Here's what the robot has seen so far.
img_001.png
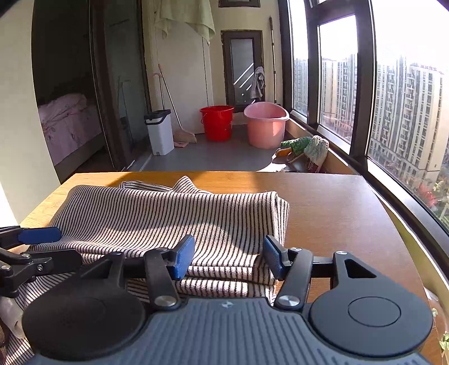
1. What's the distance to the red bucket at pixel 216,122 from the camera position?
roughly 1.93 m
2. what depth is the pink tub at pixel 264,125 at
roughly 1.71 m
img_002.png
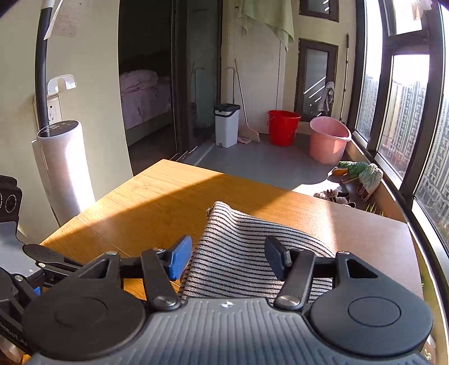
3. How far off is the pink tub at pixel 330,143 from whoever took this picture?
roughly 1.64 m
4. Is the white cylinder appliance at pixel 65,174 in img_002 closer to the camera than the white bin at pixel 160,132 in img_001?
yep
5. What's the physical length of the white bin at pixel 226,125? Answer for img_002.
roughly 0.41 m
